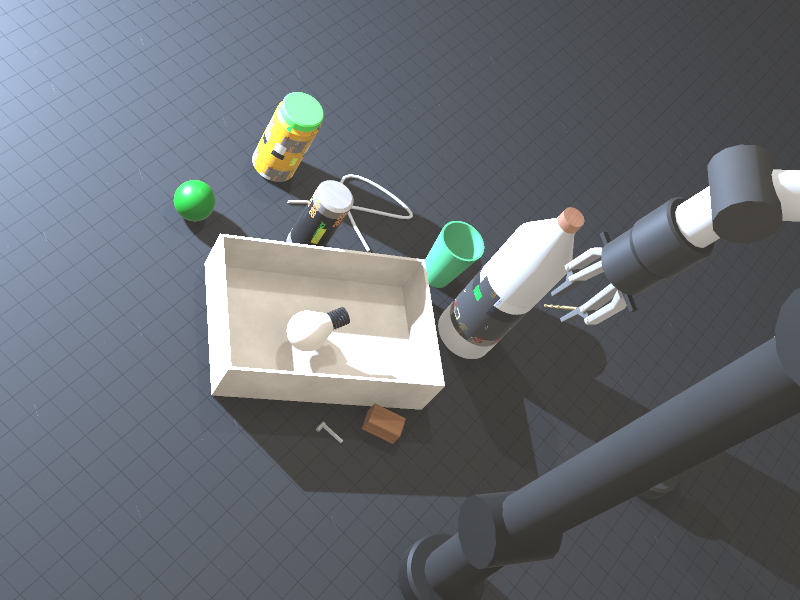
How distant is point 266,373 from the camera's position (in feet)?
4.803

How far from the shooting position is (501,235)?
185.2 centimetres

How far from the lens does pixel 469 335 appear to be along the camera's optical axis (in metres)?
1.653

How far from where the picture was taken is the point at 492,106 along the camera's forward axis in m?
1.997

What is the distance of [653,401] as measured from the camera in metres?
1.807

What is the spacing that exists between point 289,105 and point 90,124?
0.923ft

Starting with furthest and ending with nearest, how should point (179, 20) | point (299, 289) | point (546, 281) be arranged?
point (179, 20), point (299, 289), point (546, 281)

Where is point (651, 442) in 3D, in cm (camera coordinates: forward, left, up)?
(107.3, -23.1, -13.1)

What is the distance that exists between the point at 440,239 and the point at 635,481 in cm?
63.9

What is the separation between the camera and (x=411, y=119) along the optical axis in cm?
190.0

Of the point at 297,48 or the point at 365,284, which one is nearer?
the point at 365,284

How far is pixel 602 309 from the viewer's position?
1.333 metres

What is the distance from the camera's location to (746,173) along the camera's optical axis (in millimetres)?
1172

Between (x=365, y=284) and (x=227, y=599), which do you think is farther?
(x=365, y=284)

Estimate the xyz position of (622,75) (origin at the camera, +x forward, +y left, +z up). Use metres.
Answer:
(2.189, -0.417, 0.421)

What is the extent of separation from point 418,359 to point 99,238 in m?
0.464

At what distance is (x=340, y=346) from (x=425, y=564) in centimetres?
32.8
